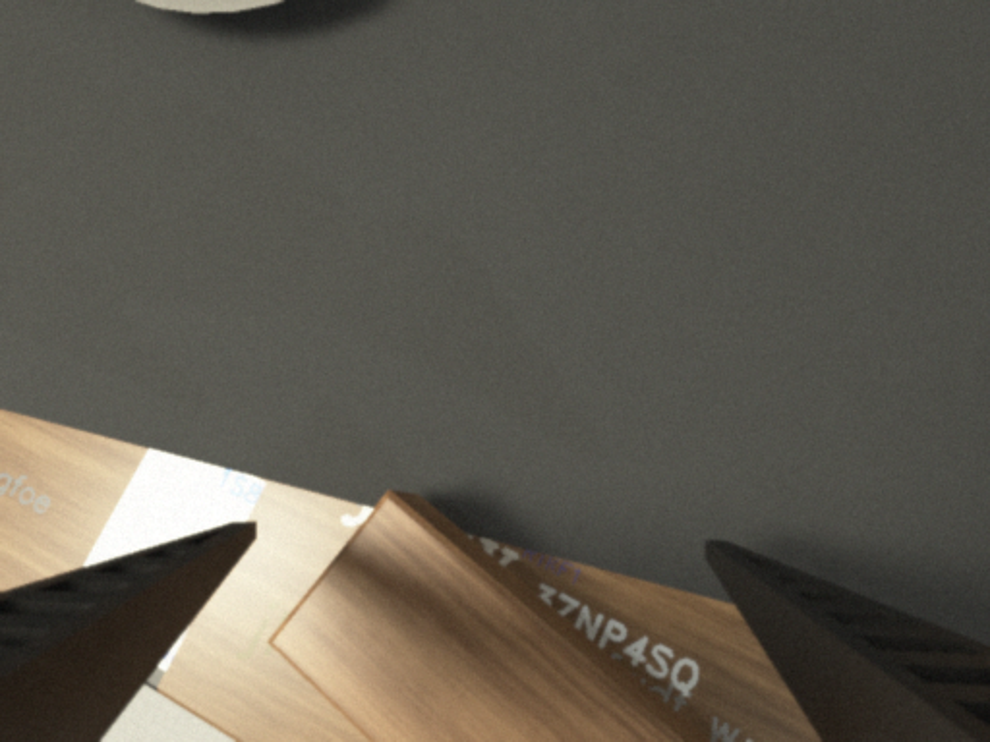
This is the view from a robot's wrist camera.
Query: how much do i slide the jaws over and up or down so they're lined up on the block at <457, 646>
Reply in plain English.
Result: To line the gripper up with the block at <457, 646>, it should move 0.01m left and 0.02m down.
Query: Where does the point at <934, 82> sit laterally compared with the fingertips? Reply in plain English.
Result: The TCP must translate sideways to align with the point at <934, 82>, by 0.13m right.
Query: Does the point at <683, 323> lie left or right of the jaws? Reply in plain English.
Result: The lateral correction needed for the point at <683, 323> is to the right.
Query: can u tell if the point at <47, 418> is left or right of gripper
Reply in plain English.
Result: Compared with the jaws, the point at <47, 418> is off to the left.
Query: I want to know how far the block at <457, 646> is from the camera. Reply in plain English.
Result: The range from the camera to the block at <457, 646> is 0.15m.
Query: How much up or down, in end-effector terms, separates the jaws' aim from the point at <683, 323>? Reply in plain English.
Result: In the wrist camera image, the vertical offset of the point at <683, 323> from the gripper's pointing line is 0.05m up.
